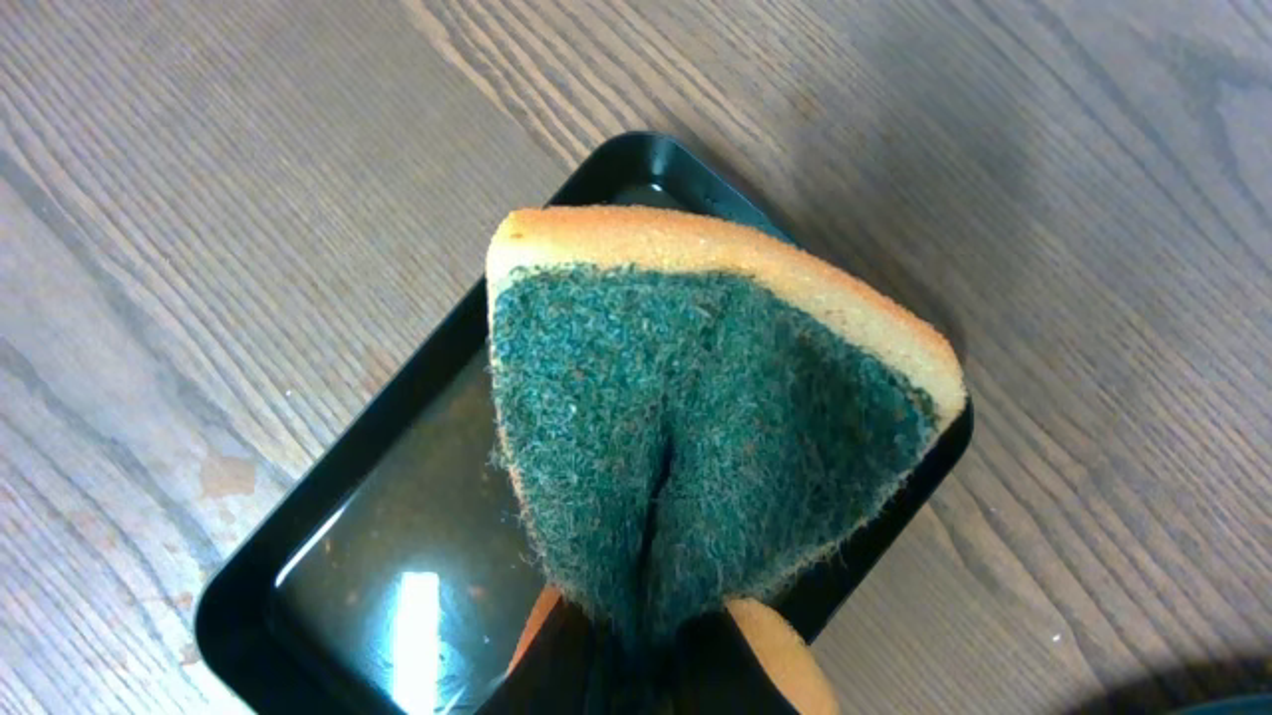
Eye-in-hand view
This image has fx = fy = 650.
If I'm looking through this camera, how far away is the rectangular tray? 0.281 m
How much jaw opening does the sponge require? 0.049 m
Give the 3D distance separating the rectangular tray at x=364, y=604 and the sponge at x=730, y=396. 0.268 m
